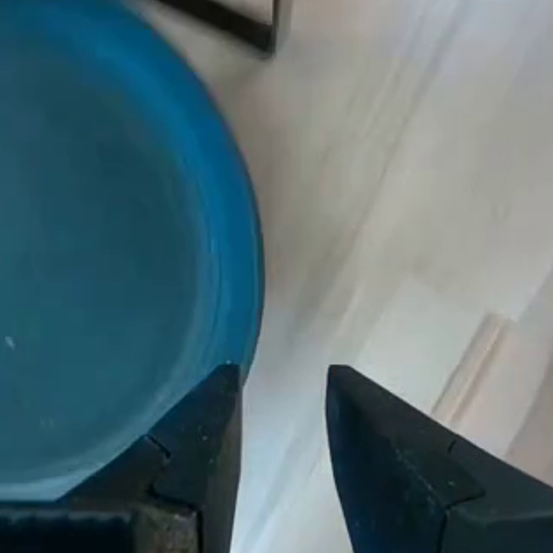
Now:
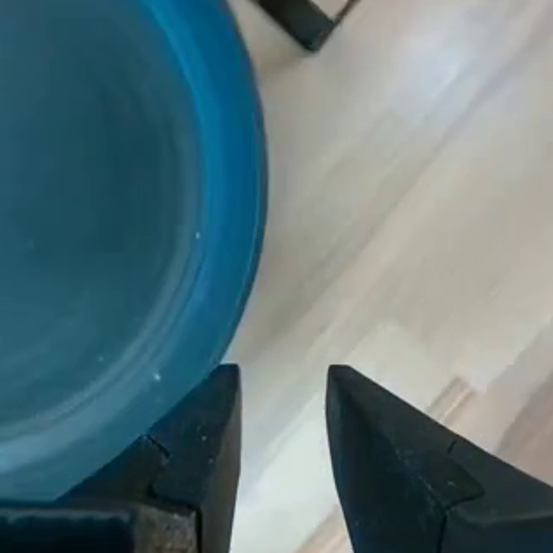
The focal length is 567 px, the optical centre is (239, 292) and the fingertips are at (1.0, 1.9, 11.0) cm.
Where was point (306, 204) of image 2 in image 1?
[303, 193]
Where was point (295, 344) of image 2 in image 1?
[326, 320]
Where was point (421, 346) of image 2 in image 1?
[445, 294]
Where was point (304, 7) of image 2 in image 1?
[245, 21]
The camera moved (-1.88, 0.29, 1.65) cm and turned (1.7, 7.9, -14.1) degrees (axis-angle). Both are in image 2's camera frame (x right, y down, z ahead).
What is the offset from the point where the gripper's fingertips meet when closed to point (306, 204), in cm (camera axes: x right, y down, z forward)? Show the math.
Match in image 1: (303, 193)
Lens distortion: small
With the camera's turn undone = (303, 193) rotated by (-1.7, -7.9, 14.1) degrees = (245, 220)
Shift in x = 245 − 306 = -61 px
Pixels from centre = 245 − 239 = 6 px
Depth = (focal length × move right − pixels from centre × move ahead) / shift = (567 × (-1.88) − 6 × 1.65) / (-61) = (-1065.96 − 9.9) / (-61) = -1075.86 / (-61) = 17.6 cm
Right of the camera = (x − centre x) × depth / focal length = (306 − 239) × 17.6 / 567 = 2.1 cm
Down from the camera = (y − centre y) × depth / focal length = (204 − 292) × 17.6 / 567 = -2.7 cm
From the fingertips = (right, down, depth) − fingertips = (2.1, -2.7, 17.6) − (1.0, 1.9, 11.0) = (1.1, -4.6, 6.6) cm
Between the fingers? no
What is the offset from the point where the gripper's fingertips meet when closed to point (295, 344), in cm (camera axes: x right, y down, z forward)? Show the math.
Match in image 1: (326, 320)
Lens distortion: small
With the camera's turn undone = (326, 320) rotated by (-1.7, -7.9, 14.1) degrees = (237, 347)
Shift in x = 237 − 295 = -58 px
Pixels from centre = 237 − 239 = -2 px
Depth = (focal length × move right − pixels from centre × move ahead) / shift = (567 × (-1.88) − (-2) × 1.65) / (-58) = (-1065.96 − (-3.3)) / (-58) = -1062.66 / (-58) = 18.3 cm
Right of the camera = (x − centre x) × depth / focal length = (295 − 239) × 18.3 / 567 = 1.8 cm
Down from the camera = (y − centre y) × depth / focal length = (344 − 292) × 18.3 / 567 = 1.7 cm
From the fingertips = (right, down, depth) − fingertips = (1.8, 1.7, 18.3) − (1.0, 1.9, 11.0) = (0.8, -0.2, 7.3) cm
Between the fingers? no
